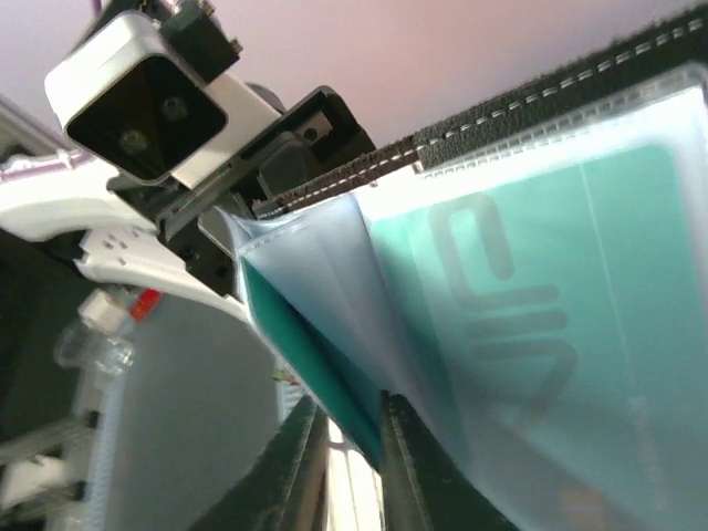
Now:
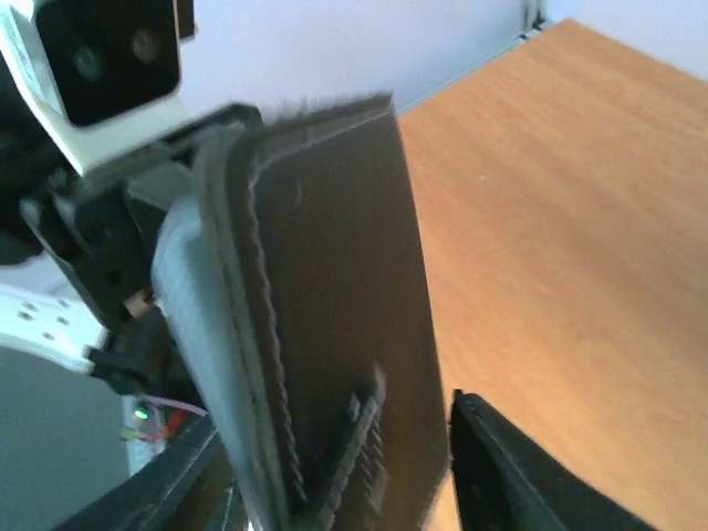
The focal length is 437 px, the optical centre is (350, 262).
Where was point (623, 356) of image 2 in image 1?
out of view
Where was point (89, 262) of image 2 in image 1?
moved
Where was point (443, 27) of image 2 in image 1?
out of view
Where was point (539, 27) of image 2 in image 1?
out of view
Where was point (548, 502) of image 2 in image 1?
on the gripper
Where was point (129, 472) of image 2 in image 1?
[276, 406]
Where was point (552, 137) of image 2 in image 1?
out of view
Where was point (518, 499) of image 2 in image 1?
on the gripper
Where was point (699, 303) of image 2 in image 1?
out of view
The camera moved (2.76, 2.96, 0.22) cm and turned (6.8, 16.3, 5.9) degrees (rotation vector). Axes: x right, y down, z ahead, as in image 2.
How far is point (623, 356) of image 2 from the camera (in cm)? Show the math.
In image 1: out of view, so can't triangulate
Estimated depth ≈ 41.8 cm
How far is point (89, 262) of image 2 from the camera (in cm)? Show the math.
In image 1: it moved, so can't triangulate
Estimated depth ≈ 15.8 cm
